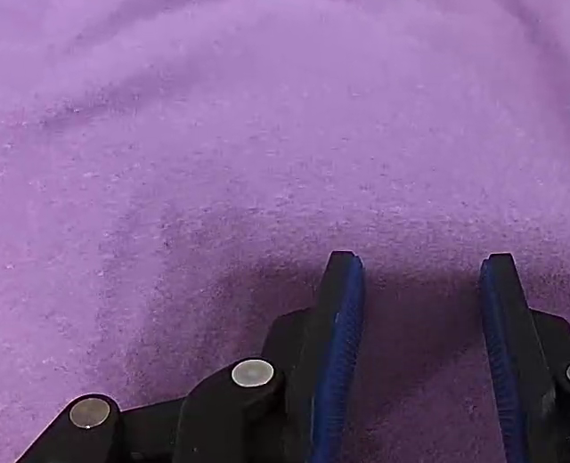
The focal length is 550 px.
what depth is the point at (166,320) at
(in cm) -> Around 12.3 centimetres.
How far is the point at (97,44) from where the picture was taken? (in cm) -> Maybe 16.7 centimetres.
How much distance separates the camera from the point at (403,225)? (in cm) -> The point at (403,225) sits about 13.3 centimetres away.
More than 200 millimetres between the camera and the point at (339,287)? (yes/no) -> no
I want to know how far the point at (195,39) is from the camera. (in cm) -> Approximately 16.7 centimetres.
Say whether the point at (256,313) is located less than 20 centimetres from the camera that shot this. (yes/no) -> yes
